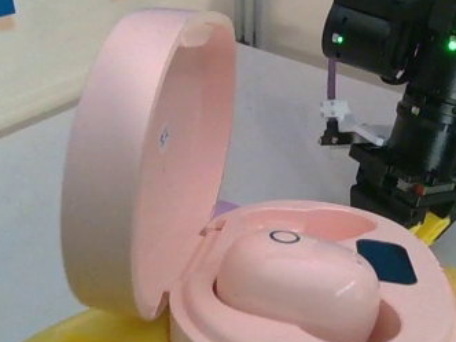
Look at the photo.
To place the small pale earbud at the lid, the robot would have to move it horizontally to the left in the image.
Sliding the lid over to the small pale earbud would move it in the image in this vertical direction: down.
